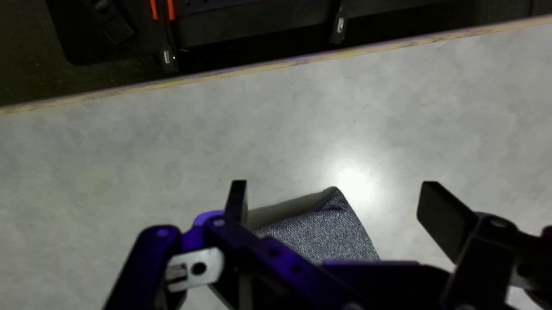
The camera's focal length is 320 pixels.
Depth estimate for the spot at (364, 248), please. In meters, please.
about 0.525 meters
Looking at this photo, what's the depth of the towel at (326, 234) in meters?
about 0.514 meters
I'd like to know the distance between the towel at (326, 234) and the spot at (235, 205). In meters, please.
about 0.411 meters
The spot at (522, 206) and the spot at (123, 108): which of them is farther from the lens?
the spot at (522, 206)
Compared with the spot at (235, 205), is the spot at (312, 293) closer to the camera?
yep
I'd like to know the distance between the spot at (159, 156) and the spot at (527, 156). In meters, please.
about 0.587 meters
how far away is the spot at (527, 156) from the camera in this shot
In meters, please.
about 0.511 meters
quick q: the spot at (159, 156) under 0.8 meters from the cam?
yep
